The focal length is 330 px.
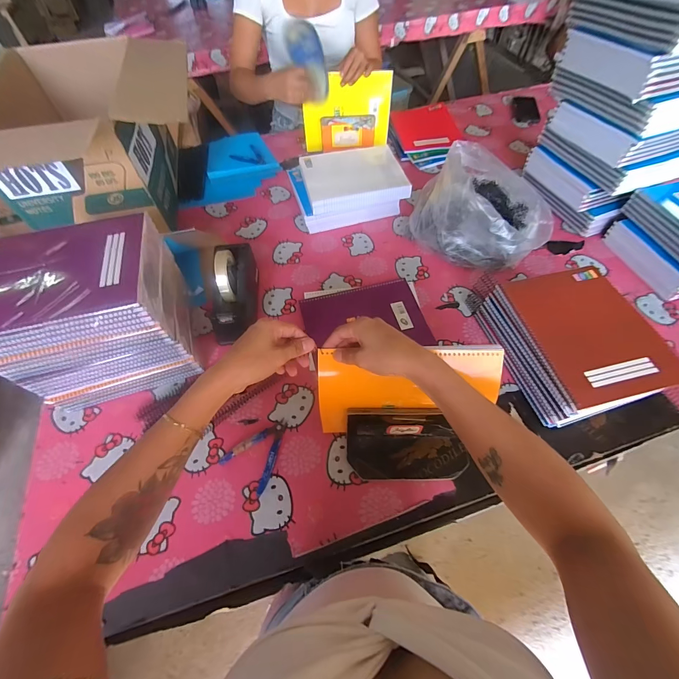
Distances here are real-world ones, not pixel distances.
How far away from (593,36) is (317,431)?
3.072 ft

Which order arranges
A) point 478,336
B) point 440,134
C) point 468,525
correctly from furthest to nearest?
1. point 468,525
2. point 440,134
3. point 478,336

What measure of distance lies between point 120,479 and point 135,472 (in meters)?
0.013

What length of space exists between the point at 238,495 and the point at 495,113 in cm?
147.3

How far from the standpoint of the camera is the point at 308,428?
591mm

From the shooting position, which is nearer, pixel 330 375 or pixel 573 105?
pixel 330 375

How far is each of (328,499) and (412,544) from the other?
995mm

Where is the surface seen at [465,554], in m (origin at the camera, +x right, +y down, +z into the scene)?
(0.490, 0.834, 1.277)

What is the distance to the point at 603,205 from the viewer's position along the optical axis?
82.3 centimetres

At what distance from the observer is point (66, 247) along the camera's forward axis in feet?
1.707

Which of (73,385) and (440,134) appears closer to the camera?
(73,385)

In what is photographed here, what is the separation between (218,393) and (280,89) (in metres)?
0.927

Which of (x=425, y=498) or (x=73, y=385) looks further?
(x=73, y=385)

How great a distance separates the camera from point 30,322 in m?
0.457

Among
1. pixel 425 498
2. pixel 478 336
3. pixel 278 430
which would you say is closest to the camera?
pixel 425 498

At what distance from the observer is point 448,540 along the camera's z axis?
1279 millimetres

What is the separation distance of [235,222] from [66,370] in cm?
55.0

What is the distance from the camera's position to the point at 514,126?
3.801ft

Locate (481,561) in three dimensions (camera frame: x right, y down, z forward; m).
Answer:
(0.541, 0.841, 1.251)

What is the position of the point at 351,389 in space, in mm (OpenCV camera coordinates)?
(18, 72, 473)

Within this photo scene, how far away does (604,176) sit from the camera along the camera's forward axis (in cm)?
73.9

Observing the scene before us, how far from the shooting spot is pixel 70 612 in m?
0.261

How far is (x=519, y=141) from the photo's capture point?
110.1 cm
